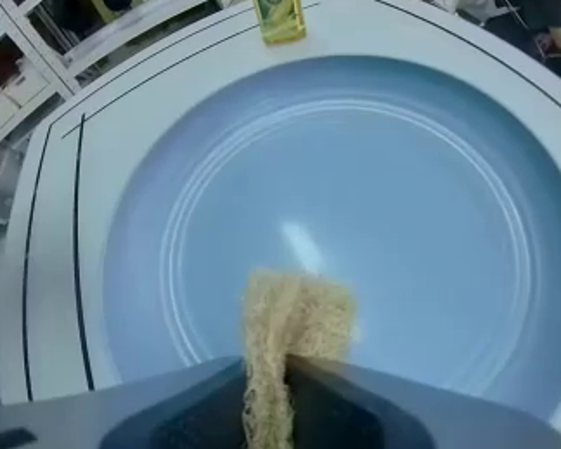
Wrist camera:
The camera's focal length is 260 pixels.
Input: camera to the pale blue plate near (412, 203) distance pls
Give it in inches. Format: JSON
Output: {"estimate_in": 5.4}
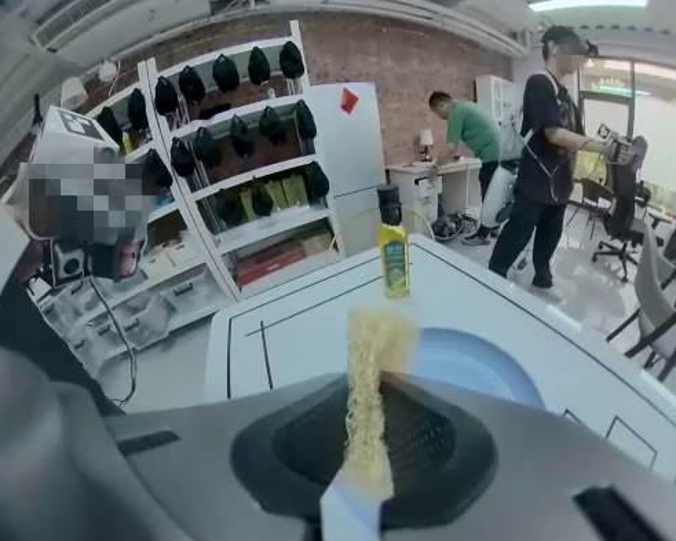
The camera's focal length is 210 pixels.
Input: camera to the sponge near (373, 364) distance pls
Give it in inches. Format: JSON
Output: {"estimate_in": 3.9}
